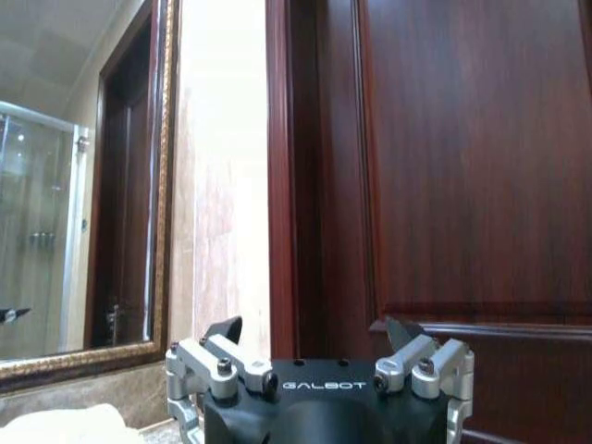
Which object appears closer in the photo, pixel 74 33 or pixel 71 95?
pixel 74 33

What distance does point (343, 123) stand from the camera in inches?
30.41

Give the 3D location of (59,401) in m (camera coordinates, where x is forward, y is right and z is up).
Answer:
(0.706, -0.562, -0.313)

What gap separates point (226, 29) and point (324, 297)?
0.736 metres

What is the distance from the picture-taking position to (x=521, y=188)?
0.513 metres

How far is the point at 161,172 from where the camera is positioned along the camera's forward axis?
3.076ft

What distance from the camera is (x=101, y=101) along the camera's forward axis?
1893 millimetres

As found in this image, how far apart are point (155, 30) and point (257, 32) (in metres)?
0.396

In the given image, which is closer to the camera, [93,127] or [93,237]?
[93,237]

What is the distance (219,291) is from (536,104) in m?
0.806

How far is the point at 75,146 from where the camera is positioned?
225.2 cm

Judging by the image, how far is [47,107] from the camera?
2.022m

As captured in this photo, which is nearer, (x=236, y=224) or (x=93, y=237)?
(x=236, y=224)

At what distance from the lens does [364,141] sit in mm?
726

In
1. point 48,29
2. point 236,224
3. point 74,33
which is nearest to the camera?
point 236,224

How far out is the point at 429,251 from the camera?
0.605 meters

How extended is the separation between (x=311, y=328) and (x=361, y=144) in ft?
1.156

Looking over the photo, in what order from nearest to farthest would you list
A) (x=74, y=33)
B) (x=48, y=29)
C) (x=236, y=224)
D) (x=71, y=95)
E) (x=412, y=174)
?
(x=412, y=174)
(x=236, y=224)
(x=48, y=29)
(x=74, y=33)
(x=71, y=95)

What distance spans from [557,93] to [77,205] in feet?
7.824

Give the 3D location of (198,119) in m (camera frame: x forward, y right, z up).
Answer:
(1.073, -0.357, 0.280)

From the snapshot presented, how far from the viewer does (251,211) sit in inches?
33.23

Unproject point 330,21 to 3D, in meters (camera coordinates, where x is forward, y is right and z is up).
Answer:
(0.831, 0.087, 0.419)

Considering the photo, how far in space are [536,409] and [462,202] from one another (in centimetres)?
27.7
